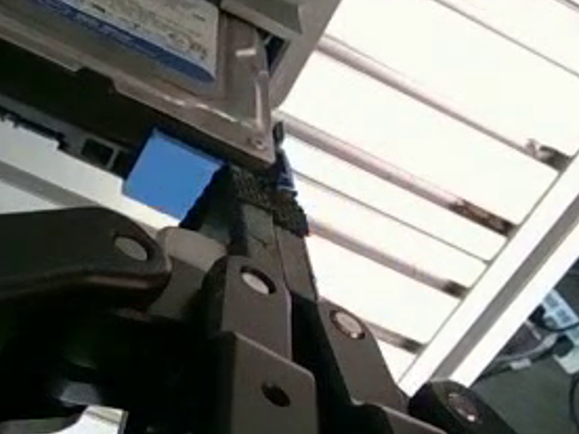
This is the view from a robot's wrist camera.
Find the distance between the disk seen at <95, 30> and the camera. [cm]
about 22.9 cm
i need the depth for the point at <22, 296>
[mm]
about 92 mm
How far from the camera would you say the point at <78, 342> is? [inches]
about 4.1 in
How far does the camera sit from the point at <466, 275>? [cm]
about 42.7 cm
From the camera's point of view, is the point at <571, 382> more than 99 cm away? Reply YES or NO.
YES
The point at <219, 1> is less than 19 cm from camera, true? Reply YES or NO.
NO
